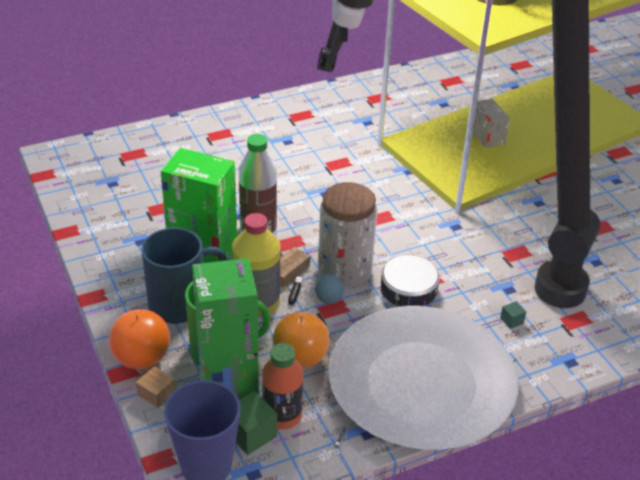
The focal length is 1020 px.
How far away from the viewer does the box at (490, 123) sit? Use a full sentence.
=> Along the camera's viewing axis, the box at (490, 123) is 1.73 metres out.
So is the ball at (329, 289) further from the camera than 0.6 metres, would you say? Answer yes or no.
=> Yes.
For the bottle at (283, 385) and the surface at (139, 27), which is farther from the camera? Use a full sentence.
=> Between the bottle at (283, 385) and the surface at (139, 27), the object deeper in the scene is the surface at (139, 27).
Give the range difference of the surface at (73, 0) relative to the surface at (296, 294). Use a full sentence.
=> With the surface at (296, 294) set to zero depth, the surface at (73, 0) sits at 1.96 metres.
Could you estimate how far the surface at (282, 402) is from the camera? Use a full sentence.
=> Looking through the camera, the surface at (282, 402) is about 1.27 metres away.
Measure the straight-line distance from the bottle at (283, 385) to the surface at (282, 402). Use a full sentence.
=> The surface at (282, 402) lies at a distance from the bottle at (283, 385) of about 0.03 metres.
